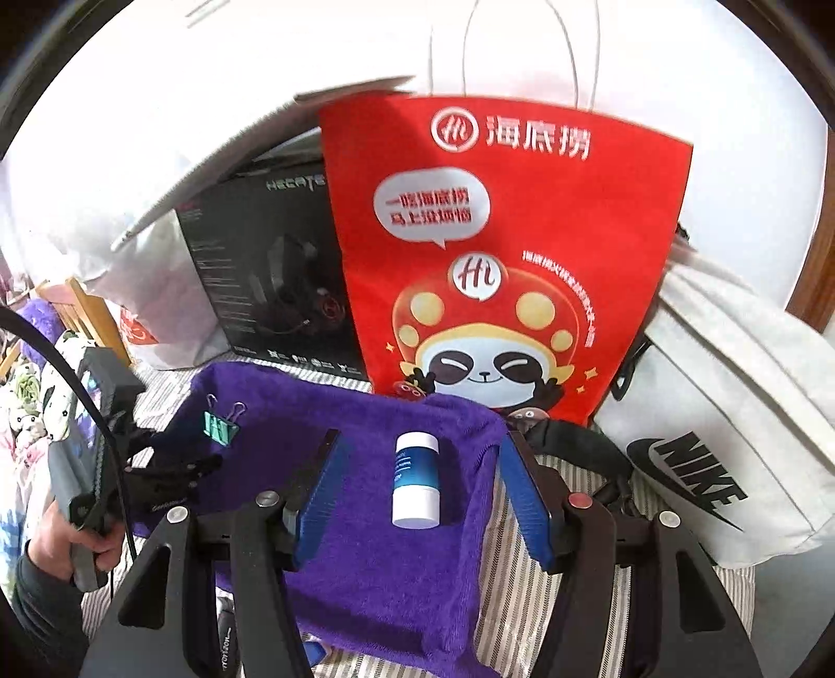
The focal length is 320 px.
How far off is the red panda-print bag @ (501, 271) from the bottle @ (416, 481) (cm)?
16.3 cm
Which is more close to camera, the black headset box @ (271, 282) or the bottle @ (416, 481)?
The bottle
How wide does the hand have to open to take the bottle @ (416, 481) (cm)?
3.4 cm
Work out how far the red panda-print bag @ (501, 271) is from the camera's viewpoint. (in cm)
20.4 cm
